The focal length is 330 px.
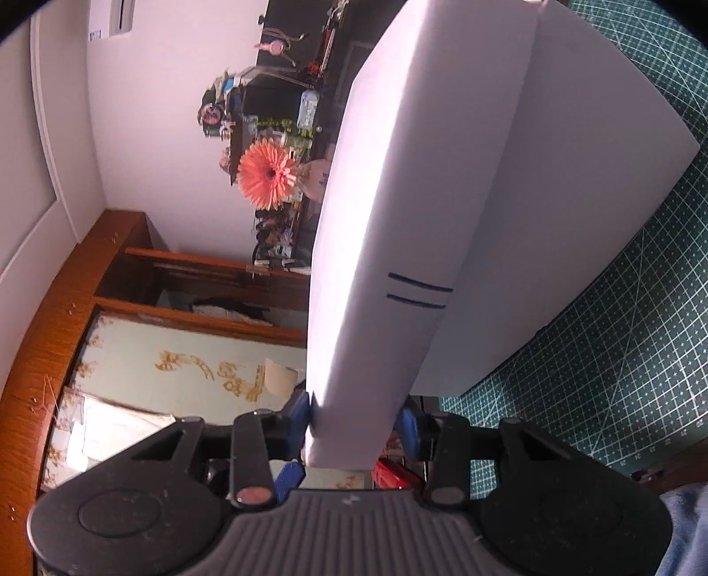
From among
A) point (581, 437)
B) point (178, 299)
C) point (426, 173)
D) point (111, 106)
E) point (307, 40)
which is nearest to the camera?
point (426, 173)

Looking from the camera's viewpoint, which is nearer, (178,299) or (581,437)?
(581,437)

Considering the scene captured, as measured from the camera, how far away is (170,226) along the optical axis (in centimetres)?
261.9

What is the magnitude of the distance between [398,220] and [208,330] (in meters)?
2.222

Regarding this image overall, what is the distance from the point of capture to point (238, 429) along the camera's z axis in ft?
0.277

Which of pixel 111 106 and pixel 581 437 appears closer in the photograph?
pixel 581 437

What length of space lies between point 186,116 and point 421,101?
248.8 cm

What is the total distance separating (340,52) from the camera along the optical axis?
44.70 inches

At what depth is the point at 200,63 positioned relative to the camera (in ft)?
4.744

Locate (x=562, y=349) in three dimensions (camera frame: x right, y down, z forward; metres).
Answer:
(0.135, 0.017, 0.180)

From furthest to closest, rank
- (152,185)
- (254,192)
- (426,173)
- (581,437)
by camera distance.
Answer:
(152,185) → (254,192) → (581,437) → (426,173)

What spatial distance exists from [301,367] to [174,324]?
93.3 cm

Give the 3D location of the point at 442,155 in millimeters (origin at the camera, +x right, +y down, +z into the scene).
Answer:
(22, -41, 71)

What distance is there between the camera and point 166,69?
1.436 m

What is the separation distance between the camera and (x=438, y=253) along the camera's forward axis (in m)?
0.085

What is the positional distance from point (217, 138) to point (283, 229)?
875 mm

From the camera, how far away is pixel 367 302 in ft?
0.304

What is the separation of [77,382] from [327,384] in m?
2.347

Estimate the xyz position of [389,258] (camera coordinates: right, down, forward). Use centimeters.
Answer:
(1.0, -1.7, 8.6)

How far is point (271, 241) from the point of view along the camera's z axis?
2481mm

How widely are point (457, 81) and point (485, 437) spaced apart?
94 millimetres

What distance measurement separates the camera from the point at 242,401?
189.1cm

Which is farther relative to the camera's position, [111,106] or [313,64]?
[111,106]
